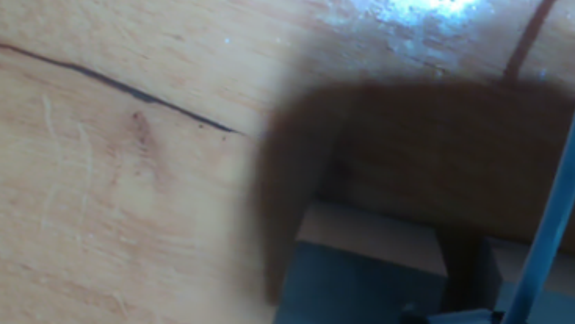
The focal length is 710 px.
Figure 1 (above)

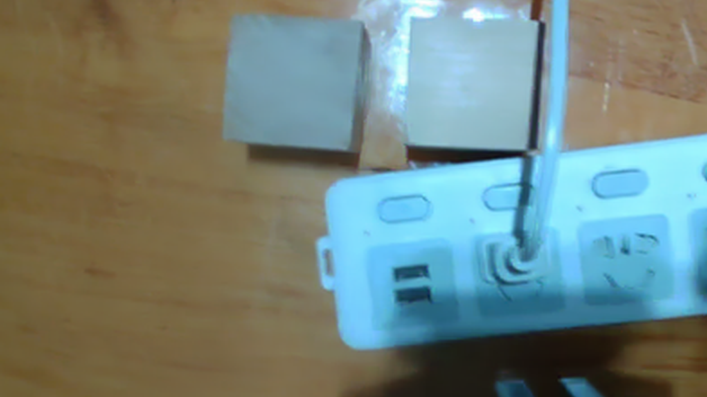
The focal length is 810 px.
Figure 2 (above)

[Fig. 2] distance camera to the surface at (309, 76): 0.300 m
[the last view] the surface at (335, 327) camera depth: 0.353 m
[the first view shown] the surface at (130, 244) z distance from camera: 0.284 m
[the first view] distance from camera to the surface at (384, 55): 0.255 m
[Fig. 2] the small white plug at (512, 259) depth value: 0.309 m
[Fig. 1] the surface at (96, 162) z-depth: 0.279 m
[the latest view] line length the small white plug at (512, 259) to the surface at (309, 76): 0.103 m
